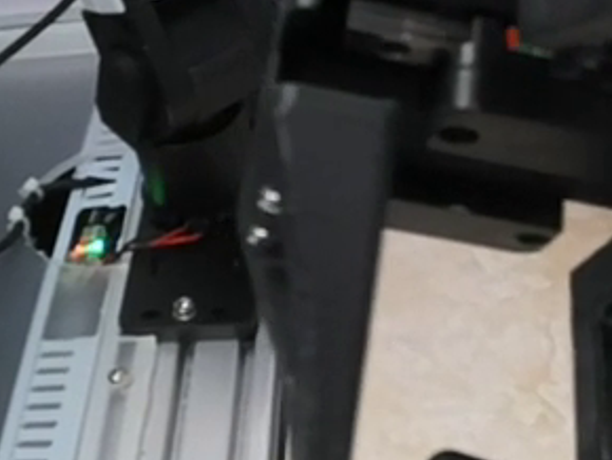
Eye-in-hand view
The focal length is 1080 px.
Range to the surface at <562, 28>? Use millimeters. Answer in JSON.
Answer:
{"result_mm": 136}
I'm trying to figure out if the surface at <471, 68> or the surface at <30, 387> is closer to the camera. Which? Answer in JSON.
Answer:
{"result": "surface at <471, 68>"}
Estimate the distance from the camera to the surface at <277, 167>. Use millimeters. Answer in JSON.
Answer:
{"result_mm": 180}
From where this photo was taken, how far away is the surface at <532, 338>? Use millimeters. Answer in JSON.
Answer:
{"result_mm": 503}
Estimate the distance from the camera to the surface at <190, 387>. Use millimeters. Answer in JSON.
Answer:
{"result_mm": 508}
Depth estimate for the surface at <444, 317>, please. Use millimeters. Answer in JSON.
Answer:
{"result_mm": 519}
